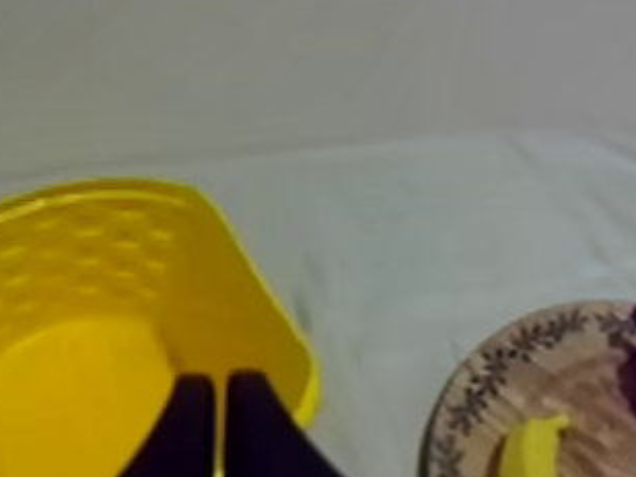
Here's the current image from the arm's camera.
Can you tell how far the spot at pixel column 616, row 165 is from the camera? 76.6 cm
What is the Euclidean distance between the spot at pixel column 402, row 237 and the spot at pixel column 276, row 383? 26.3 cm
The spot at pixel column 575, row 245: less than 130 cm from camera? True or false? true
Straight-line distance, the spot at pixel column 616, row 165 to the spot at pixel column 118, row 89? 48.8 cm
